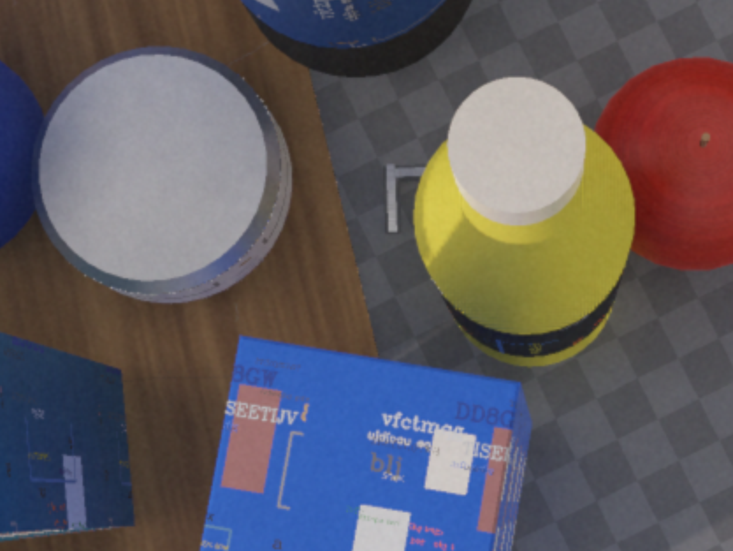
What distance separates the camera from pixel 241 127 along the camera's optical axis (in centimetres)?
57.9

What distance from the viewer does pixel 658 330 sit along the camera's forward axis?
0.59 metres

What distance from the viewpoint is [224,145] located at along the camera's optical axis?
1.900 ft

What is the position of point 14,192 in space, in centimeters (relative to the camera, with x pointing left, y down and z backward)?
(12.0, -2.8, -59.5)

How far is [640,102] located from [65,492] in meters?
0.22

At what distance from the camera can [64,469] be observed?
52.3cm

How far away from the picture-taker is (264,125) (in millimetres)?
580

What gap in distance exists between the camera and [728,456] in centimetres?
58.3

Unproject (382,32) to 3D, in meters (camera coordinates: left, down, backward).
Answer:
(-0.005, -0.079, -0.562)

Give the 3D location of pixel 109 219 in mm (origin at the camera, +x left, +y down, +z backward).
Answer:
(86, -19, -580)

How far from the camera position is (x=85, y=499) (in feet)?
1.78

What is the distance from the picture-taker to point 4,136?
1.875 ft

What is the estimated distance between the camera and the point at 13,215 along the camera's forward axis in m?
0.60
